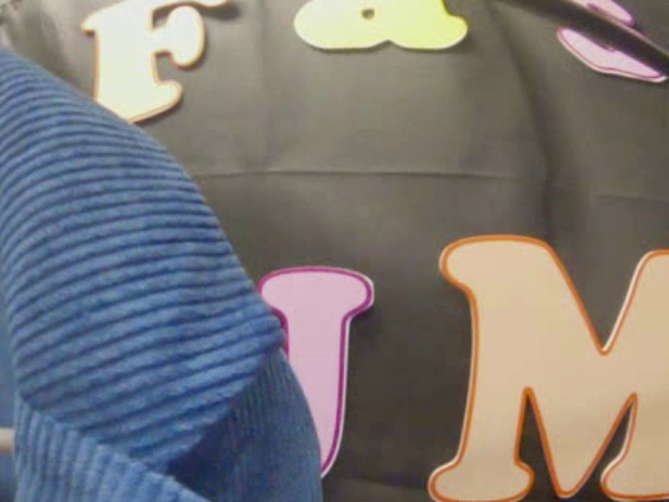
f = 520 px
Operator: If you measured straight from the surface at (x=69, y=129) to the surface at (x=59, y=112) with a ruler, what would you get?
Robot: 0.7 cm
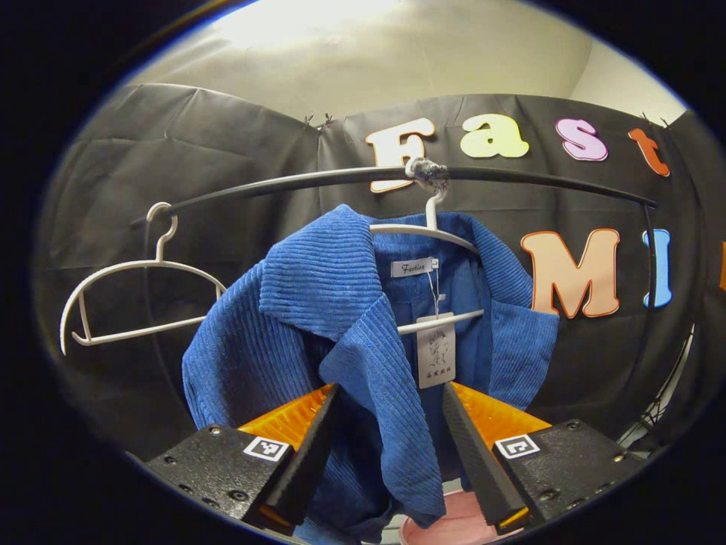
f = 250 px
Operator: If you measured straight from the surface at (x=302, y=318) to the blue corduroy shirt @ (x=301, y=303) with a ruler, what would you get?
Robot: 0.8 cm
